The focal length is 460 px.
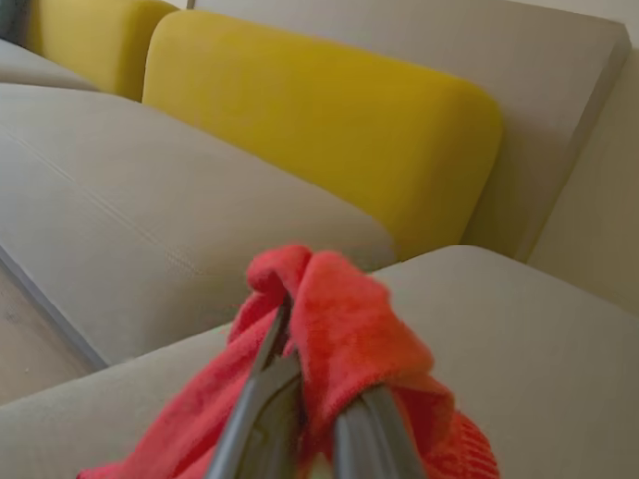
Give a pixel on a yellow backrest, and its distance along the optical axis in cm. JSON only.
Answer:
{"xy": [313, 121], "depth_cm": 98.6}

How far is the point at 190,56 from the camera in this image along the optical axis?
1205 mm

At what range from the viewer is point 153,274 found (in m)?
0.567

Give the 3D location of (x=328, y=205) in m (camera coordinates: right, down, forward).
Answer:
(0.017, -0.062, 0.835)

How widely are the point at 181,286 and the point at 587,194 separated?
1.038m

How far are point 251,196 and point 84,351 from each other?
0.367 m

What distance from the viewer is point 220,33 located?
1.150 meters

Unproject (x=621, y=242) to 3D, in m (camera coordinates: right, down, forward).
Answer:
(0.729, 0.008, 1.106)

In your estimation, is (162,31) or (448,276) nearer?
(448,276)

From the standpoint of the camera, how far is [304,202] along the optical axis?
0.820 metres

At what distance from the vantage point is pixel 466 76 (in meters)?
1.032

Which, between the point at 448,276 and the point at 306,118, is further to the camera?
the point at 306,118

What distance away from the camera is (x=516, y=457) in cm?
37.9

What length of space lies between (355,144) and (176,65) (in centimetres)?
63.5

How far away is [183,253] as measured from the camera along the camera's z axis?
571 mm

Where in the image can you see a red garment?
[350, 324]

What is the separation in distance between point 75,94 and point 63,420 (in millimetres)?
1061

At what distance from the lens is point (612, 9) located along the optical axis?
3.527ft

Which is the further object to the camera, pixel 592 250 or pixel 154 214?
pixel 592 250
